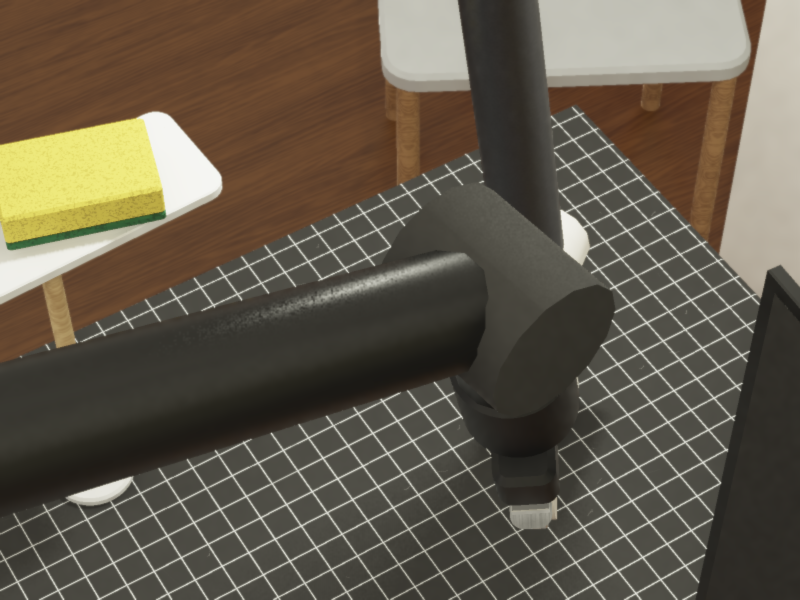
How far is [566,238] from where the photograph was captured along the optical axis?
1.289 meters

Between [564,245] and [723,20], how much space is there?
1.129 meters

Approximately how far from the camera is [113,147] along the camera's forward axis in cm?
117.9

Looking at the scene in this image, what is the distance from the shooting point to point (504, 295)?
844mm

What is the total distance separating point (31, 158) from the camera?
1.174m

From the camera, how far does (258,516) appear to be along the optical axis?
136.7 cm

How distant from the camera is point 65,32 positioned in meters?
3.002

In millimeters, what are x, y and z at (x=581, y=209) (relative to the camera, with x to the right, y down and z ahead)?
(145, -72, 1550)

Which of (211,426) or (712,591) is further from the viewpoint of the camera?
(712,591)

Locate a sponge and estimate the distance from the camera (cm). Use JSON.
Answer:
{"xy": [78, 184], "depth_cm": 116.0}

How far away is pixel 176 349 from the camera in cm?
75.6

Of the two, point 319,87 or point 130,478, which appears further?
point 319,87

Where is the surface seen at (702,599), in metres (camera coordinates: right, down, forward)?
(0.183, 0.181, 1.175)

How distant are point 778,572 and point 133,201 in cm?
43.1

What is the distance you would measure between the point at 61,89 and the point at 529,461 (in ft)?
6.737

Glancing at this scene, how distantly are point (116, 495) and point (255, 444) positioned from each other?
107 mm

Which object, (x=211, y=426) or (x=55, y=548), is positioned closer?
(x=211, y=426)

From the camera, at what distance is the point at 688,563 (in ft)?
4.399
